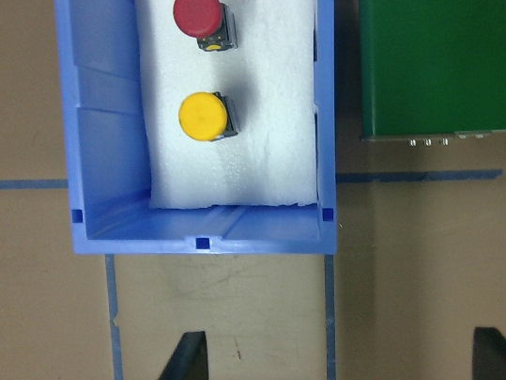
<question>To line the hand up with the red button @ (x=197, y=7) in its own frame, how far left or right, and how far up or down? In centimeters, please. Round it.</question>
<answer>Aligning the claw with the red button @ (x=197, y=7) in the gripper's frame takes 10 centimeters to the left and 17 centimeters up.</answer>
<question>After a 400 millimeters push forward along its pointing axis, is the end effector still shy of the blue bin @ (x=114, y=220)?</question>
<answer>No</answer>
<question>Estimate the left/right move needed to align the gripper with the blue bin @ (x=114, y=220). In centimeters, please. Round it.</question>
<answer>The left/right displacement of the blue bin @ (x=114, y=220) relative to the tool tip is 18 centimeters to the left.</answer>
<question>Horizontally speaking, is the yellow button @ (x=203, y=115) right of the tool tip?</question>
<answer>No</answer>
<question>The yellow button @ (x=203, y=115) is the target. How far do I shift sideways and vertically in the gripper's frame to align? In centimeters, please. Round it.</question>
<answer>To center the yellow button @ (x=203, y=115) on the tool axis, the gripper moves 9 centimeters to the left and 9 centimeters up.</answer>
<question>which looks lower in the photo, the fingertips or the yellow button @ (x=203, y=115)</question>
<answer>The fingertips are lower in the photo.</answer>
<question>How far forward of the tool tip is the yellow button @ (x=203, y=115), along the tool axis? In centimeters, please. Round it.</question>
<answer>Moving straight along its axis, the tool tip reaches the level of the yellow button @ (x=203, y=115) after 20 centimeters.</answer>
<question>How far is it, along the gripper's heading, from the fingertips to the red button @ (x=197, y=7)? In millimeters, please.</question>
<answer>In the gripper's forward direction, the gap from the tips to the red button @ (x=197, y=7) measures 197 millimeters.</answer>
